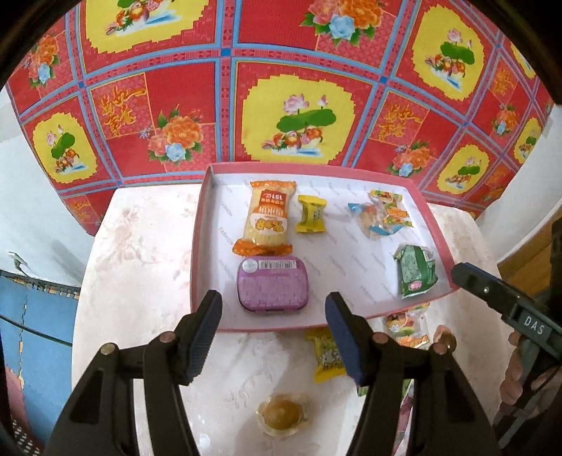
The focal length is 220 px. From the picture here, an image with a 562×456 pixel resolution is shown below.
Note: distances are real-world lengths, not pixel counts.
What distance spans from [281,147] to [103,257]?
0.23 meters

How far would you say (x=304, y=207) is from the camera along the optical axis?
223 mm

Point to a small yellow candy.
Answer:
(310, 214)

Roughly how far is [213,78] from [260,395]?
26.6 centimetres

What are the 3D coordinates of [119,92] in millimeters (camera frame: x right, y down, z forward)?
(-144, -138, 128)

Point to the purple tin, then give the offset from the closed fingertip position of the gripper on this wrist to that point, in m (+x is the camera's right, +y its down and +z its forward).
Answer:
(272,282), offset (0.001, 0.001, 0.040)

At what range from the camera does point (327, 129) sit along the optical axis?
0.20 metres

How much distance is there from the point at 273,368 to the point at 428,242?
245mm

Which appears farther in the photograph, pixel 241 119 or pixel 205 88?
pixel 241 119

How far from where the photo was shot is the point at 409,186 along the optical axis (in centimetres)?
26.4

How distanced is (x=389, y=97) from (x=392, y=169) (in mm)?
111

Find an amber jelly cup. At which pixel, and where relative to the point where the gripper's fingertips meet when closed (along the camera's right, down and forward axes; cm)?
[281, 414], offset (0.7, 9.4, -1.1)

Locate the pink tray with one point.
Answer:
(433, 225)

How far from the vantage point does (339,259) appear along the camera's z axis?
0.691 ft

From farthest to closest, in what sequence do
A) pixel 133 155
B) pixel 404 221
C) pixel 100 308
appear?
pixel 404 221
pixel 133 155
pixel 100 308

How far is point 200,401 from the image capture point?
12.6cm

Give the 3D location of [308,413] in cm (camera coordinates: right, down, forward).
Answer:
(2.9, 14.1, 13.0)

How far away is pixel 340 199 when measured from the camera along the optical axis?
25.7 cm

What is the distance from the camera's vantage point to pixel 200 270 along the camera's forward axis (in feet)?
0.57

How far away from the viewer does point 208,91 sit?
0.15 meters

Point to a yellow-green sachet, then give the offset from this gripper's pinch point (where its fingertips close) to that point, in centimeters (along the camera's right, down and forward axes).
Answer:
(326,354), offset (4.2, 5.4, 1.4)

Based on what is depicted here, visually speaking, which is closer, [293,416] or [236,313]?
[293,416]

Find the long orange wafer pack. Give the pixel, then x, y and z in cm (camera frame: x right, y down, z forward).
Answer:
(267,218), at (-0.4, -1.9, 19.8)
